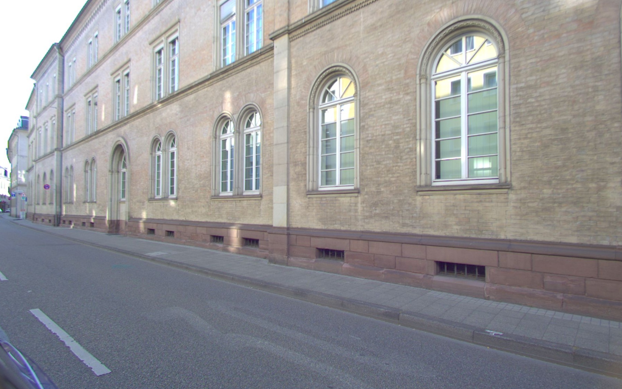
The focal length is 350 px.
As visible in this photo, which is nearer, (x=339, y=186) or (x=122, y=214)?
(x=339, y=186)

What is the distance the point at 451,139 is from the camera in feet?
22.2

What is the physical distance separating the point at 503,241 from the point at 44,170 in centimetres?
3697

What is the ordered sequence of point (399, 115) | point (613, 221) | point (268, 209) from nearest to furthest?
point (613, 221) < point (399, 115) < point (268, 209)

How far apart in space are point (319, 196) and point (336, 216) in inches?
25.9

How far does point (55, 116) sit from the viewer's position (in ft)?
91.8

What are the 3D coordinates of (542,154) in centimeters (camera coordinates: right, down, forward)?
(341, -58, 518)

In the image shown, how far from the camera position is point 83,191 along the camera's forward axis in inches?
903

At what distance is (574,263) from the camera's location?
4817 mm

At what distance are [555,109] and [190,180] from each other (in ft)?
37.1

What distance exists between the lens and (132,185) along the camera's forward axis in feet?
55.7

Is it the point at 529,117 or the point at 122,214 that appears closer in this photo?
the point at 529,117

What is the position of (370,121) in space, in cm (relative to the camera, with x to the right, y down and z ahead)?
(123, -147, 725)

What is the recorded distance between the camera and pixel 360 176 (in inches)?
291

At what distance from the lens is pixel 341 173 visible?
26.6 feet

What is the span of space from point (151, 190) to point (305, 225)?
1015 cm

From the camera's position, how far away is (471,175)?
6113 mm

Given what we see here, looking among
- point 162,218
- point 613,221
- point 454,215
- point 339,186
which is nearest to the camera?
point 613,221

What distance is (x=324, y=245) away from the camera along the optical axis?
789 centimetres

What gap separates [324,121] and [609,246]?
5.99 m

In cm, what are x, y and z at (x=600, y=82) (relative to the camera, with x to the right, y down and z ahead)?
(392, -147, 477)

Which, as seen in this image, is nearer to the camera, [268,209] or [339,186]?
[339,186]

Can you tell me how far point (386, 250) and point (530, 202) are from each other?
2566 millimetres
